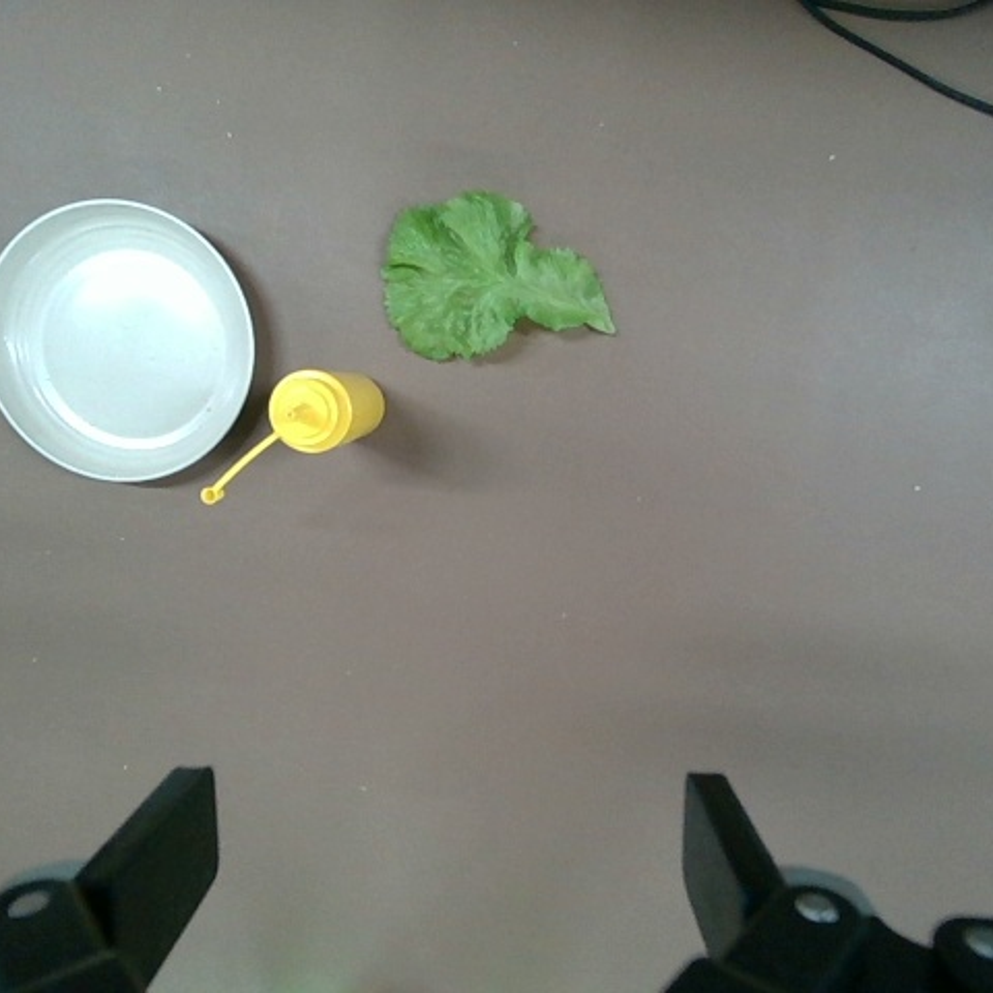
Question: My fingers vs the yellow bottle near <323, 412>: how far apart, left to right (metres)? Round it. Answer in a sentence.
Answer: Measured sideways from the fingers, the position of the yellow bottle near <323, 412> is 0.09 m left.

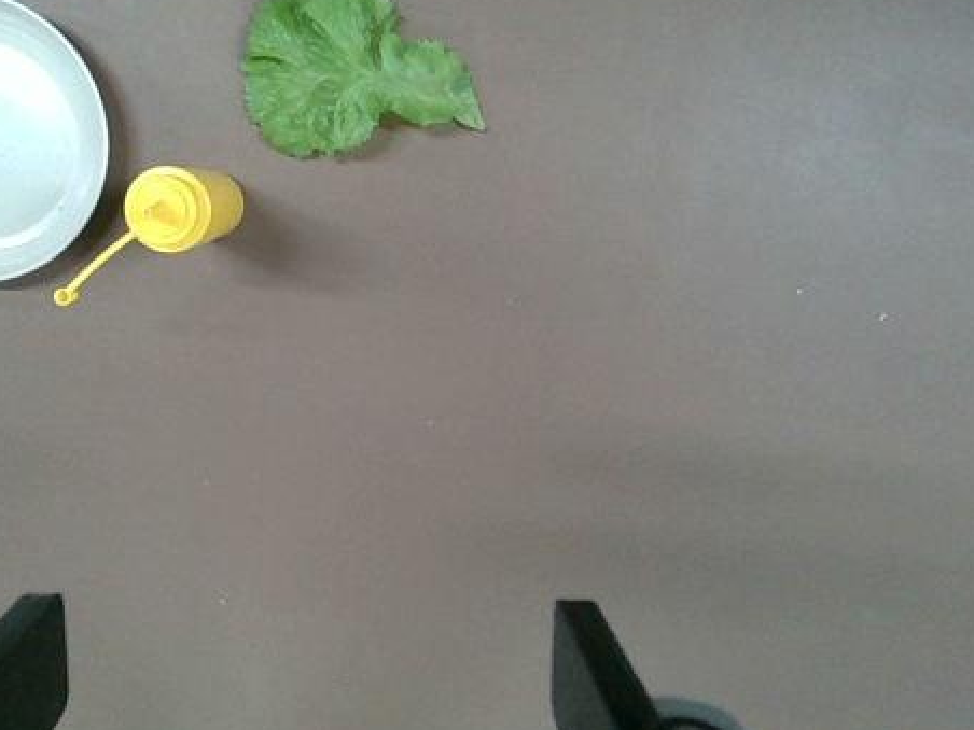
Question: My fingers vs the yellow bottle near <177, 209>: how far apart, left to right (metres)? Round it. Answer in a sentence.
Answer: Measured sideways from the fingers, the position of the yellow bottle near <177, 209> is 0.09 m left.

